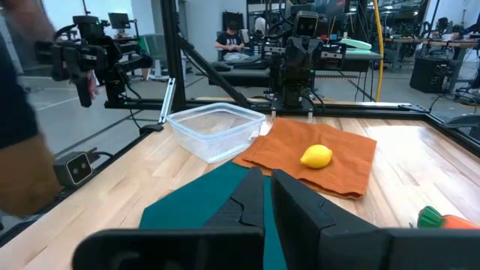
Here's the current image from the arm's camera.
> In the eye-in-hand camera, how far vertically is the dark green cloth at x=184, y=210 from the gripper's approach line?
Down by 16.7 cm.
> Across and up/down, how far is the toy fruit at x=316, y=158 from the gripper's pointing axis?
Right by 12.8 cm, then down by 13.4 cm.
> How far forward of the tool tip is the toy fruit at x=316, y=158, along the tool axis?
29.9 cm.
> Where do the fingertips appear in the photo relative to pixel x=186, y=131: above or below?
Below.
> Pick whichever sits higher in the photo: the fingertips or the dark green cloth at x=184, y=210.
The fingertips.
